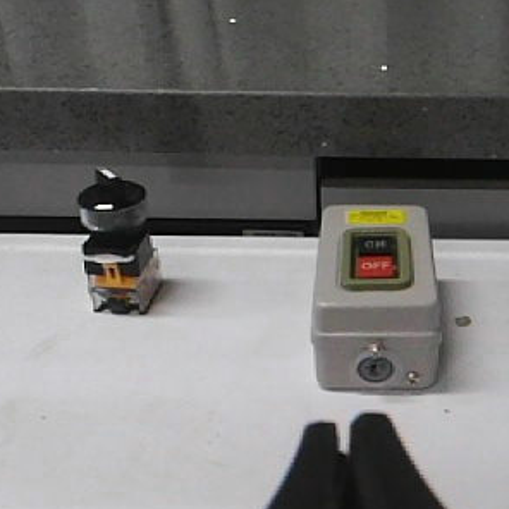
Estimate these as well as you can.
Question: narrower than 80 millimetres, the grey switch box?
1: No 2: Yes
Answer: 2

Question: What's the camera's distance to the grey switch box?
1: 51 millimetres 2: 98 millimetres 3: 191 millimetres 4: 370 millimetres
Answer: 4

